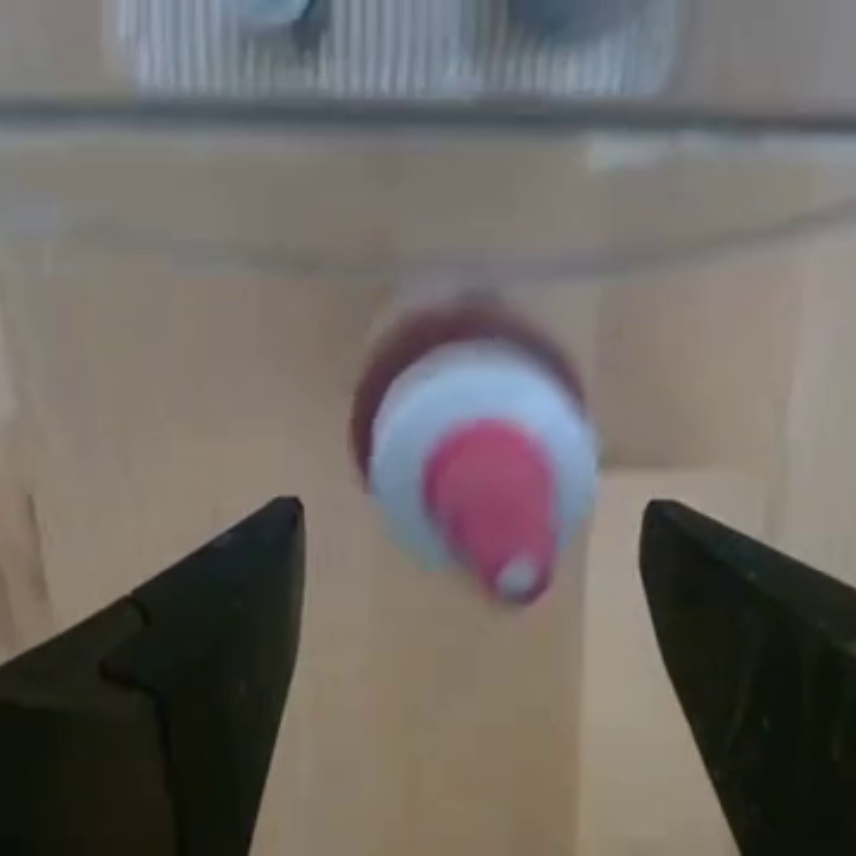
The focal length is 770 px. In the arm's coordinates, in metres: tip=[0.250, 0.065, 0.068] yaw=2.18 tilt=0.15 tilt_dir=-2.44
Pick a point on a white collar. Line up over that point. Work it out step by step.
White collar: at (405, 452)
Going straight down, the gripper lands at: (445, 434)
Gap right in the image ≈ -0.009 m
Gap up in the image ≈ 0.019 m (measured parallel to the ground, though from here the point appears below the landing spot)
Image right, in the arm's axes = (cos(yaw), sin(yaw)) = (cos(2.18), sin(2.18)) = (-0.572, 0.820)
Image up, in the arm's axes = (-sin(yaw), cos(yaw)) = (-0.820, -0.572)
Move = gap right × image right + gap up × image up = -0.009 × (-0.572, 0.820) + 0.019 × (-0.820, -0.572) = (-0.010, -0.018) m
Goal = tip + move = (0.250, 0.065) + (-0.010, -0.018) = (0.240, 0.047) m
Length of the move = √((-0.010)² + (-0.018)²) = 0.021 m
Lined up before the move (within 0.02 m)? 0.021 ≥ 0.02, so no
